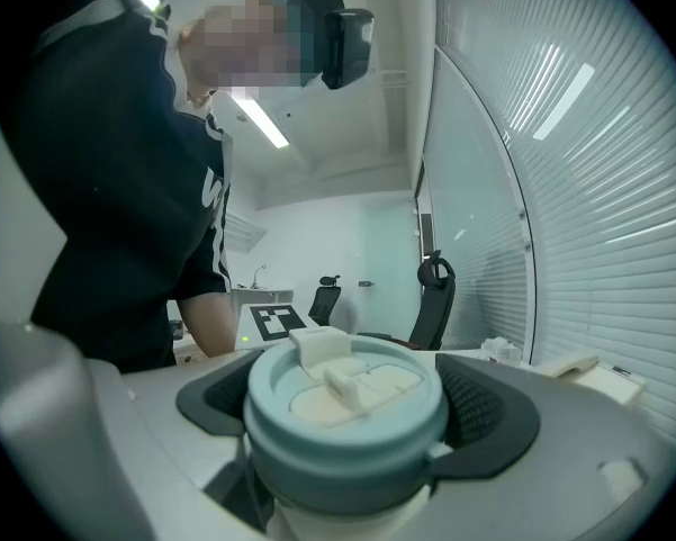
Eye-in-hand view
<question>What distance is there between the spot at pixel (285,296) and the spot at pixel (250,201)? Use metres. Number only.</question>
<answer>2.09</answer>
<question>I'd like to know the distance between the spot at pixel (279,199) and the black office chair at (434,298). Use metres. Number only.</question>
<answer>3.40</answer>
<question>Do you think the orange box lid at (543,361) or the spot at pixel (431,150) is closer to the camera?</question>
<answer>Not in the image.</answer>
